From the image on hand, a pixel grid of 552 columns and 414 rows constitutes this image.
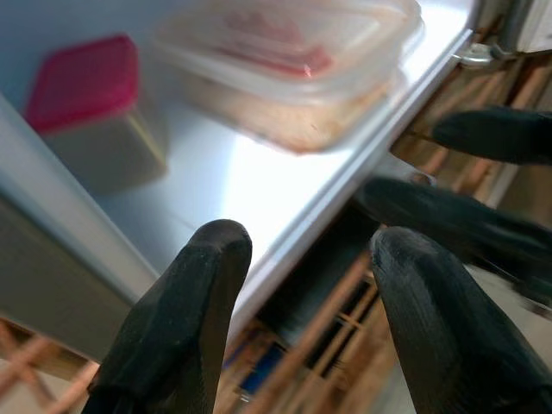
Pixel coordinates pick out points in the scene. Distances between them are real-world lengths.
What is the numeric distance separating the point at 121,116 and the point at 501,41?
347 millimetres

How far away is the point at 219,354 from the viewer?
7.5 cm

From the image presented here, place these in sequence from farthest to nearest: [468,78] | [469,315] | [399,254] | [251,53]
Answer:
[468,78] > [251,53] > [399,254] > [469,315]

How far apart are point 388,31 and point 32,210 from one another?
0.950 feet

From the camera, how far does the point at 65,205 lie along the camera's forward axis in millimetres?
91

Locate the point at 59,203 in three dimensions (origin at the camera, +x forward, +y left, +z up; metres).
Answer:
(0.090, 0.056, 0.001)

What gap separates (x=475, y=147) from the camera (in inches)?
7.76

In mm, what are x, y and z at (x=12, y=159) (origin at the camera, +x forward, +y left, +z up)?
(77, 59, 10)

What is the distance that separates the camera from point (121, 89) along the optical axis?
0.668 ft

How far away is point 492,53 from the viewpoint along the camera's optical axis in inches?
13.63

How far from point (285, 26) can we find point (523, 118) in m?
0.19

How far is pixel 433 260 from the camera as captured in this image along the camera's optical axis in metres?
0.07

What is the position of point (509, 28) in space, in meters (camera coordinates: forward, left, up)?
(0.324, -0.212, 0.165)

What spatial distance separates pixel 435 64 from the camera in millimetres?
307

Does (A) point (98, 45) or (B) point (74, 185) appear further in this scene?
(A) point (98, 45)

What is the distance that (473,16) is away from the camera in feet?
1.08

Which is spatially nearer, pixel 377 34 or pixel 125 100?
pixel 125 100

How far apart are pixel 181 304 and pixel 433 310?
4.6 centimetres

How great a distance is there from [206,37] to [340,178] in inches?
6.61

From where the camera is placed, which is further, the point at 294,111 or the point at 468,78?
the point at 468,78

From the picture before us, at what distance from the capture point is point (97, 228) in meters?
0.10

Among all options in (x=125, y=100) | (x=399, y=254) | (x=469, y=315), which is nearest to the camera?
(x=469, y=315)

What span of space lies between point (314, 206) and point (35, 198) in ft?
0.52
